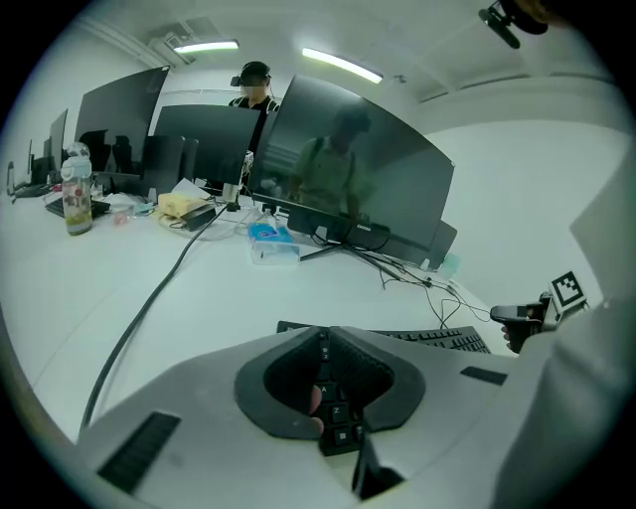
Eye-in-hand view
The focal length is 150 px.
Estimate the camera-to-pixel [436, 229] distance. About 46.0 cm.
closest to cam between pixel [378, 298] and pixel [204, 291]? I'd say pixel [204, 291].
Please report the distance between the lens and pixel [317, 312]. Roughly 22.3 cm.
